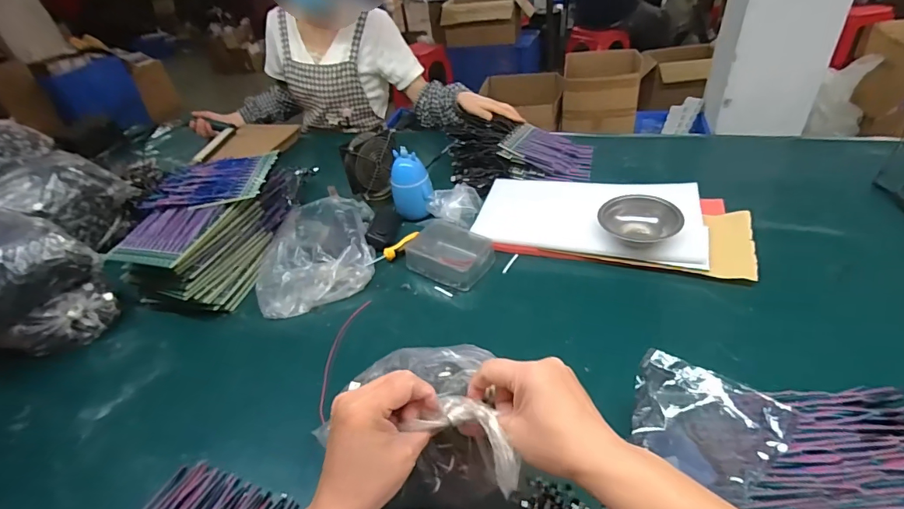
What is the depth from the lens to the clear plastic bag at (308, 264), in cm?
82.5
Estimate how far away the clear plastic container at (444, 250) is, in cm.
78.0
